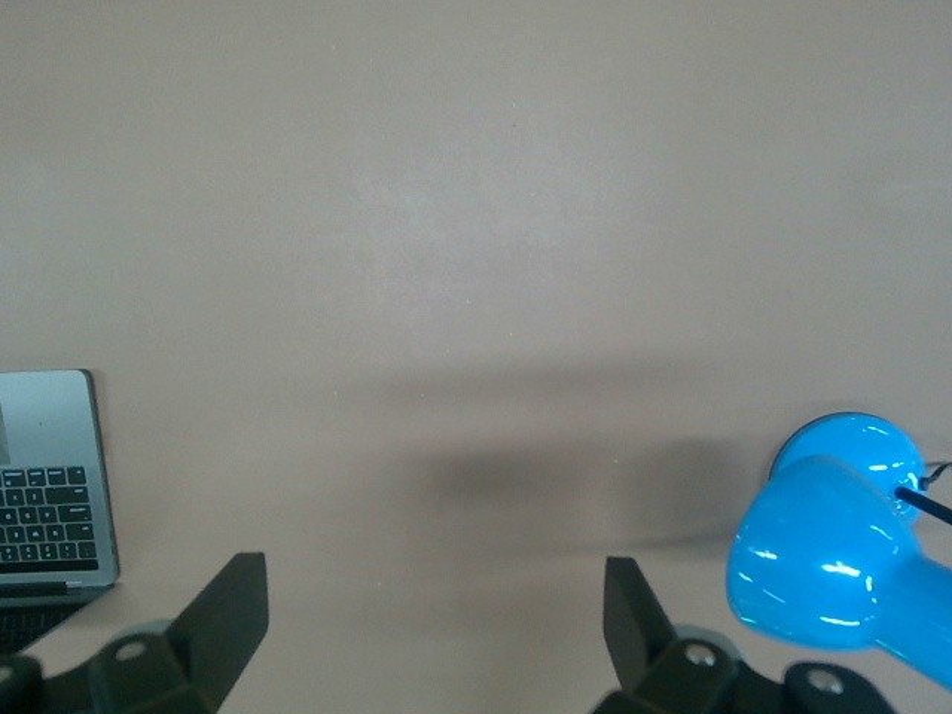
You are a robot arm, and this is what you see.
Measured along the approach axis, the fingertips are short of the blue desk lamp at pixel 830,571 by 0.117 m.
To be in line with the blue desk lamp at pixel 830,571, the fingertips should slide 0.190 m right.
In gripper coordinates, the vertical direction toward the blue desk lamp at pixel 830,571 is down.
